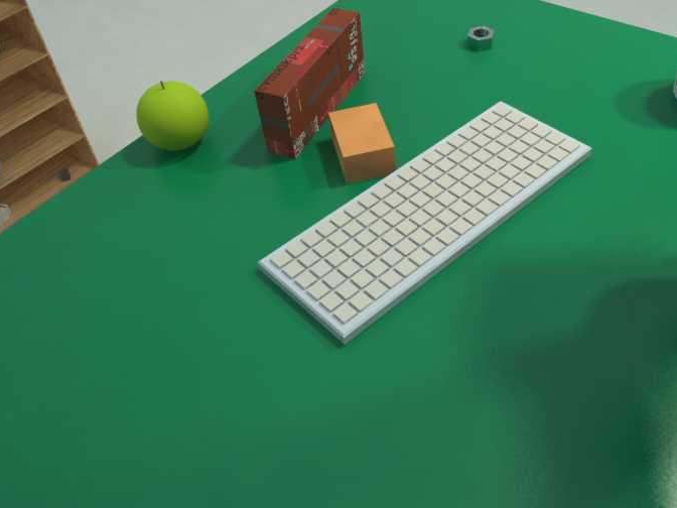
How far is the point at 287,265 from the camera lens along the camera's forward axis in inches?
27.66

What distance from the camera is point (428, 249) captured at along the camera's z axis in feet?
2.288

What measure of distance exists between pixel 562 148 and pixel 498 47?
0.238 m

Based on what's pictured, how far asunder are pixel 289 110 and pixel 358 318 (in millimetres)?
266

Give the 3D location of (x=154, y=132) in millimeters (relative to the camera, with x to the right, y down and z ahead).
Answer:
(-206, -136, 827)

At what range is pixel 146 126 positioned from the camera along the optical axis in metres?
0.829

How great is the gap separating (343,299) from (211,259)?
0.156 metres

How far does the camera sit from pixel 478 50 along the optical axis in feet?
3.121

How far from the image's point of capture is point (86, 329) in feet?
2.288

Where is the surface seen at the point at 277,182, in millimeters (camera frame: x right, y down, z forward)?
(-68, -79, 813)

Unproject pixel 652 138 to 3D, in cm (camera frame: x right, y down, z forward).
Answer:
(35.0, -12.9, 79.9)

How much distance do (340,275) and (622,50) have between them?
51.6cm

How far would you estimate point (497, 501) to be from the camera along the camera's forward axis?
539 millimetres

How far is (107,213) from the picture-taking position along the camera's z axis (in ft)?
2.652

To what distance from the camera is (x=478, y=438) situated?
575 mm

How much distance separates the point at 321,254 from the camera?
70.8 cm
